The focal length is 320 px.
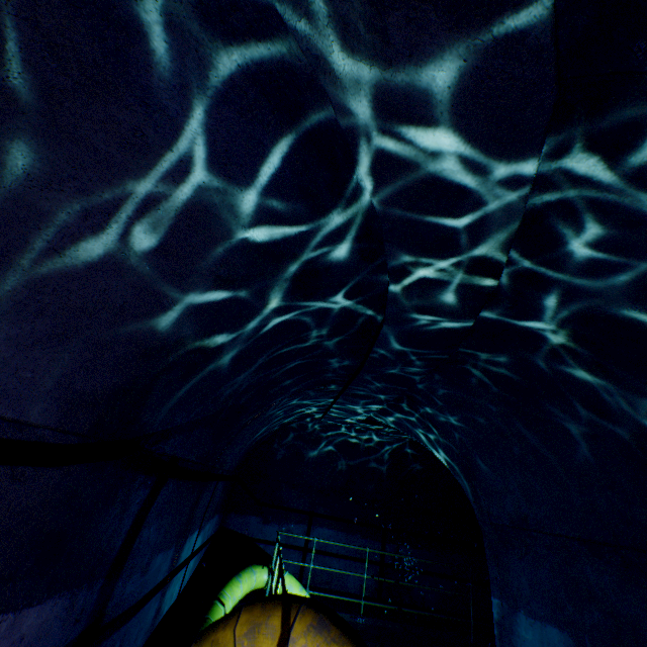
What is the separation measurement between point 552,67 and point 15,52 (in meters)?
2.11

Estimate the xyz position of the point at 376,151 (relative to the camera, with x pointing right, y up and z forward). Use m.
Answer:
(0.27, 0.87, 1.64)

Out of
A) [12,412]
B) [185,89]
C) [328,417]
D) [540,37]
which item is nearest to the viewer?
[540,37]

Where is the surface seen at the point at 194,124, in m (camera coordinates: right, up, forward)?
(-0.62, 0.96, 1.57)

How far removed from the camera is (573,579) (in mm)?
3578

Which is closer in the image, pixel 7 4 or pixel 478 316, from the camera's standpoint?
pixel 7 4

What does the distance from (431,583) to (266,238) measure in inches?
408

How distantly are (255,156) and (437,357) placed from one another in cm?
285

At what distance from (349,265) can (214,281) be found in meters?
1.00

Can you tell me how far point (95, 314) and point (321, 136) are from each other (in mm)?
1596

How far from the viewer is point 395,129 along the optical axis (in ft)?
5.01

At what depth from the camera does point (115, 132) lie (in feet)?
4.97

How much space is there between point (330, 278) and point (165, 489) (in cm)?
257

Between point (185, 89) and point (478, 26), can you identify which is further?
point (185, 89)

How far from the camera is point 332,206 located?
80.1 inches

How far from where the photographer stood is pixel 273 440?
352 inches

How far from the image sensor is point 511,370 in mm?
3418

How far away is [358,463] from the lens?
9086 mm

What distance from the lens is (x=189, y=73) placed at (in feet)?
4.69

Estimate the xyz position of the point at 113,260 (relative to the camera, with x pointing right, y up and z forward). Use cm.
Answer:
(-116, 35, 178)

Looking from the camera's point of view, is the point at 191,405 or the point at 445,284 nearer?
the point at 445,284

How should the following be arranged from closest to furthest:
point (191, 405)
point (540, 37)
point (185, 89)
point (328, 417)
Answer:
point (540, 37), point (185, 89), point (191, 405), point (328, 417)

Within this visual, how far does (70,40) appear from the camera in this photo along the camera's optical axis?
1.30m
